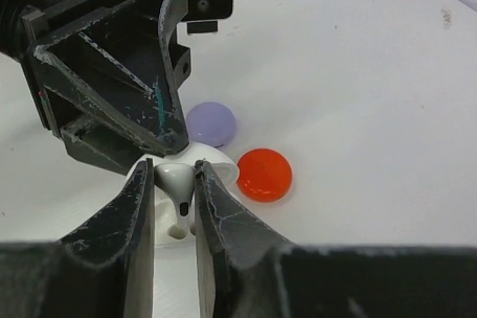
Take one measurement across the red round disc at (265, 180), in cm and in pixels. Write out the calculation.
Actual size ~ 4.7 cm
Edges: (265, 149), (265, 202)
Size in the image = 202 - 149 = 53 px
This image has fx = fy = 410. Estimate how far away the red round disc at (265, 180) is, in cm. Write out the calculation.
Distance from the camera = focal length * actual size / size in the image = 410 * 4.7 / 53 = 36.4 cm
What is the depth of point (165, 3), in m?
0.21
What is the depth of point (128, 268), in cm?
5.5
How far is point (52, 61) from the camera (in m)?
0.18
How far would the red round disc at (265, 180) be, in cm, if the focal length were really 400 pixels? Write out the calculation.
Distance from the camera = focal length * actual size / size in the image = 400 * 4.7 / 53 = 35.5 cm
